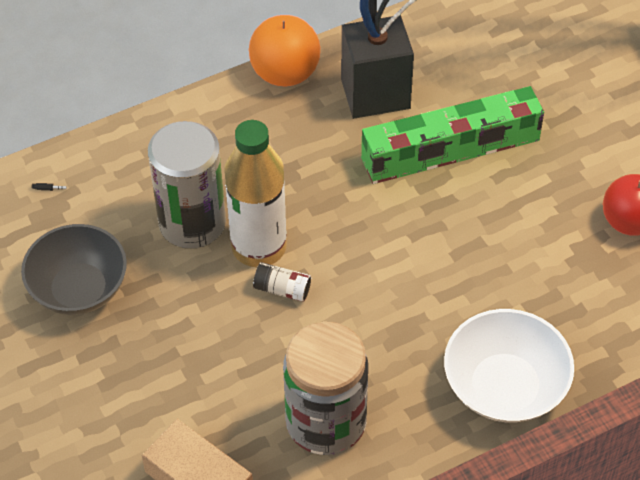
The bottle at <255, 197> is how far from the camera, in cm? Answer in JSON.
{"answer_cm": 145}
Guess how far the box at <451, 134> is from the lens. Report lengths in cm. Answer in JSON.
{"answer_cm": 158}
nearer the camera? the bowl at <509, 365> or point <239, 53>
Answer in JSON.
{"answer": "bowl at <509, 365>"}
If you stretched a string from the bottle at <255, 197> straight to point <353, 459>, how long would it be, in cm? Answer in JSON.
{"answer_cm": 25}
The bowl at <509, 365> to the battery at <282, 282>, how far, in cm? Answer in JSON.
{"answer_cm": 23}
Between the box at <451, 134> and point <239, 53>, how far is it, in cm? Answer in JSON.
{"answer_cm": 107}
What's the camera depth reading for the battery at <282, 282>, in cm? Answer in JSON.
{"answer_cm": 151}
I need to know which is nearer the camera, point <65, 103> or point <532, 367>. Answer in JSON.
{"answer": "point <532, 367>"}
